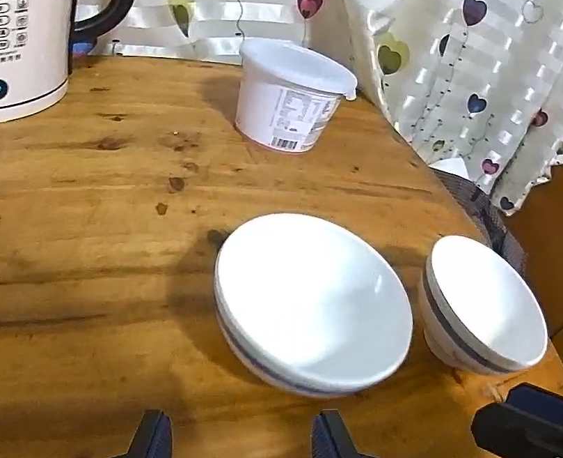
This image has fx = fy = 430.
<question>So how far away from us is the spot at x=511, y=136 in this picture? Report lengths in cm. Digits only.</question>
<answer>87</answer>
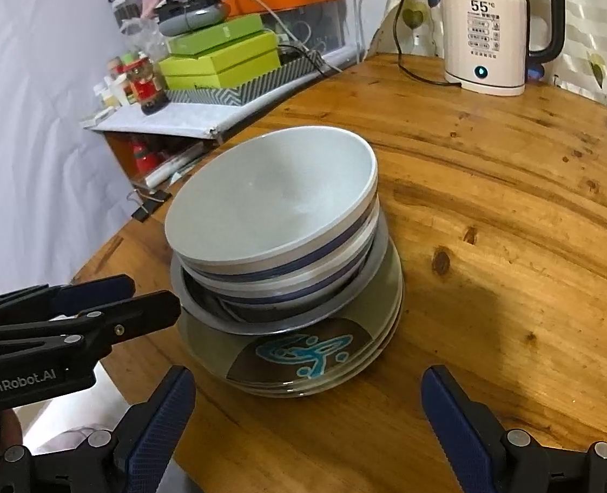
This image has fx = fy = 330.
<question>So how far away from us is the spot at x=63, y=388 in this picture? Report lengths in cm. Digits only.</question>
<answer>9</answer>
